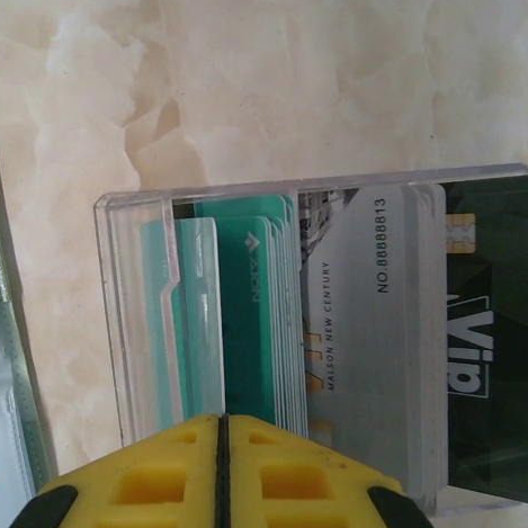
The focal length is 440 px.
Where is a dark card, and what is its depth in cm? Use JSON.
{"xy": [512, 241], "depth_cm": 11.6}
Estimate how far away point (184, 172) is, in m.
0.159
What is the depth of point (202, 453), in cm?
7.4
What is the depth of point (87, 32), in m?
0.145
